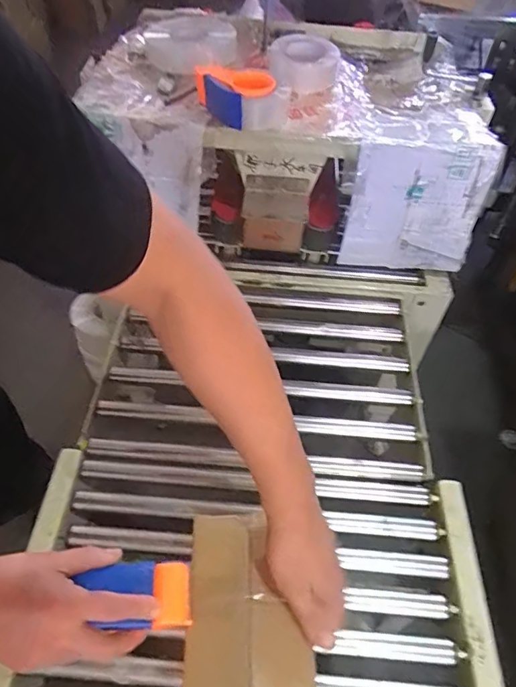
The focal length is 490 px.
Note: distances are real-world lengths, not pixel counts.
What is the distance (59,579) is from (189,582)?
0.420 feet

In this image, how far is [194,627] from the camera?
1.550ft

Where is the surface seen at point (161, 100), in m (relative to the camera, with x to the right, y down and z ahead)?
(-0.165, -0.413, 0.829)

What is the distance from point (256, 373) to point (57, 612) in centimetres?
26.5

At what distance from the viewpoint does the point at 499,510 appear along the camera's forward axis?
4.799ft

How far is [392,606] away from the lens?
0.625 meters

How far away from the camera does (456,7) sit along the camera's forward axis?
1.362m

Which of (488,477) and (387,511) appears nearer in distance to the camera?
(387,511)

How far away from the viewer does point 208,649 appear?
0.461 metres

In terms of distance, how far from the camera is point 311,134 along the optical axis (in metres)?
0.776

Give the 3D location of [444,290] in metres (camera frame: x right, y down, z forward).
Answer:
(0.366, -0.103, 0.955)

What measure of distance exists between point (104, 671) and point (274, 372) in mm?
429

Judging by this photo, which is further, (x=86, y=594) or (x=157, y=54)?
(x=157, y=54)

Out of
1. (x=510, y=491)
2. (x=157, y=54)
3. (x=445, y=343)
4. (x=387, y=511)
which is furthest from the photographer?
(x=445, y=343)

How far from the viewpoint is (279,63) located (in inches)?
32.60

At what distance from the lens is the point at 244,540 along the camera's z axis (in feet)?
1.693

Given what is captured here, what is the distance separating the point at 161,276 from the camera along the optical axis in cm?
37.4

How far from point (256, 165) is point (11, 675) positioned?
2.545ft

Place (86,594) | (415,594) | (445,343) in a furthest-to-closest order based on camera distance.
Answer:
(445,343)
(415,594)
(86,594)

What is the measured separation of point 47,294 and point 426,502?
141.5 cm

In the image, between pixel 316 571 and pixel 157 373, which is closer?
pixel 316 571

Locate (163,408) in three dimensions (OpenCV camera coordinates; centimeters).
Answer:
(-14.9, 10.2, 77.1)

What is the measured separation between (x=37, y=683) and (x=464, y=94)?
3.752ft
